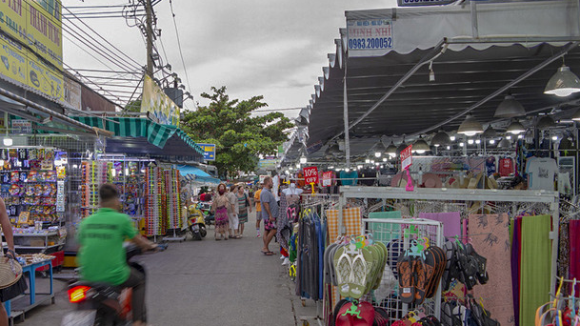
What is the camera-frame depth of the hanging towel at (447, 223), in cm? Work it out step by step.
Edges: (418, 217), (460, 216)
True span parallel to the image plane ~ 38.3 cm
Apparent span = sqrt((460 - 418)**2 + (217 - 216)**2) = 42 px
Focal length ~ 440 px
Depth = focal length * true span / apparent span = 440 * 38.3 / 42 = 401.2 cm
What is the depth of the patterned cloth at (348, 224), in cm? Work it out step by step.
Edges: (331, 209), (331, 243)
True span parallel to the image plane ~ 29.8 cm
Apparent span = 243 - 209 = 34 px
Depth = focal length * true span / apparent span = 440 * 29.8 / 34 = 385.6 cm
